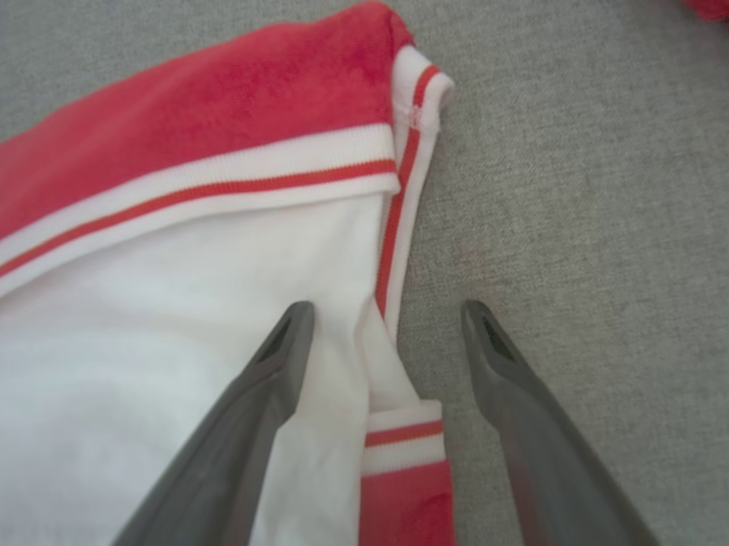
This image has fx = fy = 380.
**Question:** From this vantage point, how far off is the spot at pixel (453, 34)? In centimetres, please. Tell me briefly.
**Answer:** The camera sees the spot at pixel (453, 34) at a depth of 10.8cm.

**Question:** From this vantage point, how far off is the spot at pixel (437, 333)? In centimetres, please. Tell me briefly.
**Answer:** The camera sees the spot at pixel (437, 333) at a depth of 10.0cm.

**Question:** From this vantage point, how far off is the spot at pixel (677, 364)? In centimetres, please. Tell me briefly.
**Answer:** The camera sees the spot at pixel (677, 364) at a depth of 8.7cm.

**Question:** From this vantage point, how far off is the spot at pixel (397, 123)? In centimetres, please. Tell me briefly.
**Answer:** The camera sees the spot at pixel (397, 123) at a depth of 9.3cm.

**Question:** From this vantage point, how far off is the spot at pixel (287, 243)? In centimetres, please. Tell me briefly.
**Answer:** The camera sees the spot at pixel (287, 243) at a depth of 10.0cm.

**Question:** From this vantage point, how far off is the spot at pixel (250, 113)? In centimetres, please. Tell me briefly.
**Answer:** The camera sees the spot at pixel (250, 113) at a depth of 9.3cm.

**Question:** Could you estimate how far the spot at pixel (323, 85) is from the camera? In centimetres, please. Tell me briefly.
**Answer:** Measured from the camera, the spot at pixel (323, 85) is 9.1cm away.

